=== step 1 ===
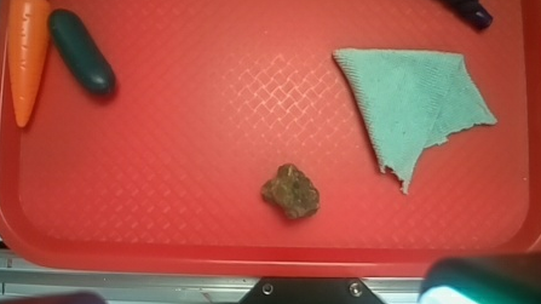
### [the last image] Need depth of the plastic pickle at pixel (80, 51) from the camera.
Approximately 10.4 in.

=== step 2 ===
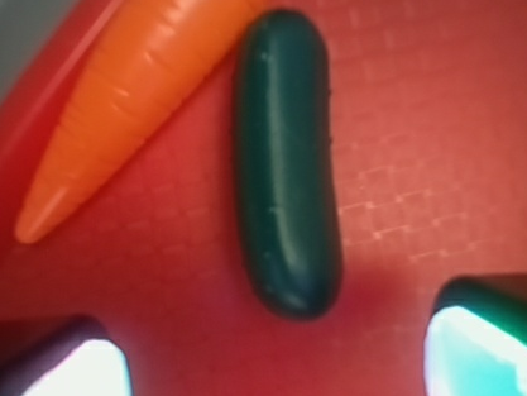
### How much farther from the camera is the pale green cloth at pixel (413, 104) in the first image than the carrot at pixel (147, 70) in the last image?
7.3 in.

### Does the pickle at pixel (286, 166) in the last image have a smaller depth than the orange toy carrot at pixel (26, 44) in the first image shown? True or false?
True.

